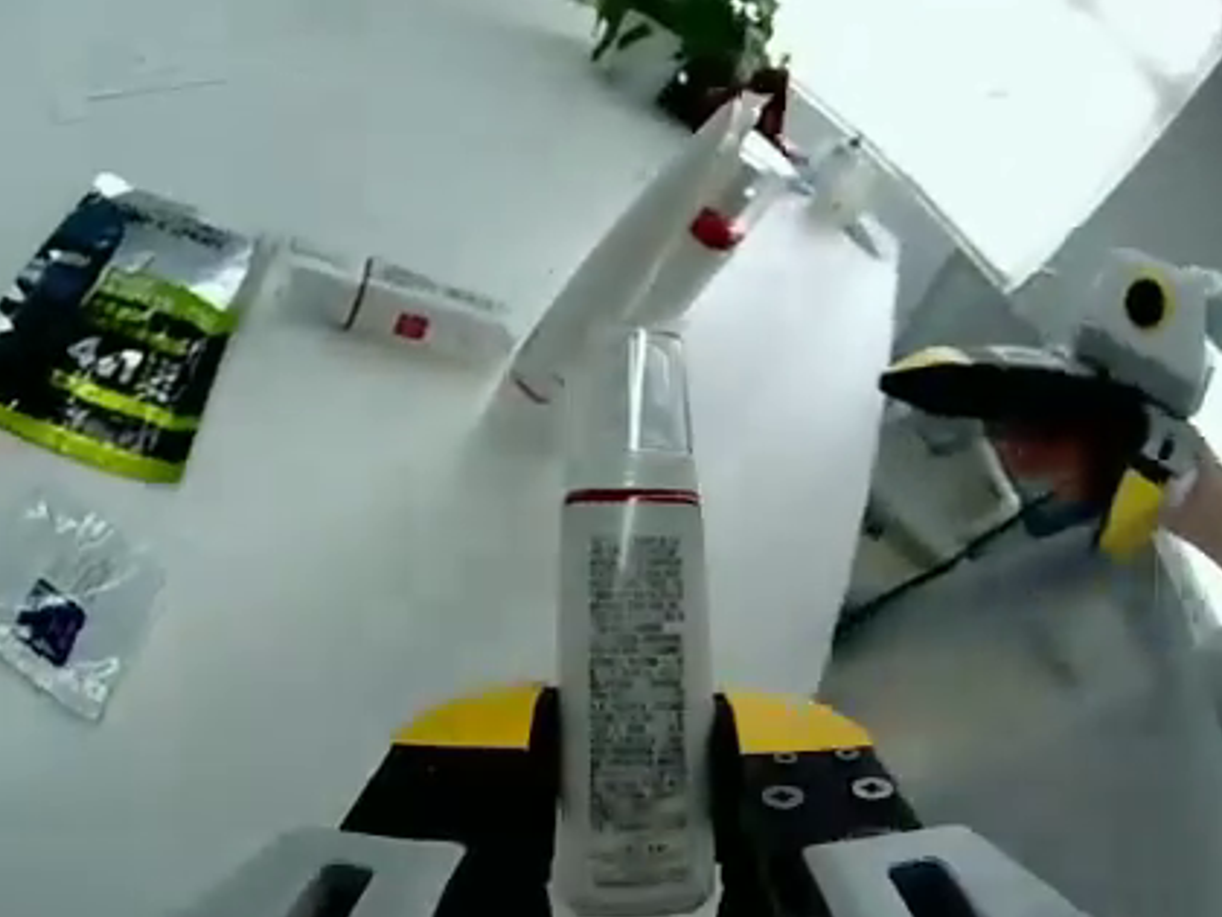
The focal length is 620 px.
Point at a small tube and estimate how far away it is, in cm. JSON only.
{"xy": [635, 857], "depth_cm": 8.2}
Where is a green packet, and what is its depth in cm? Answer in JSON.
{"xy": [97, 353], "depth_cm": 18.5}
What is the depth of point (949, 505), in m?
1.569
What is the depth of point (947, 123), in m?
1.919
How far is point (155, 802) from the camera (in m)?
0.115
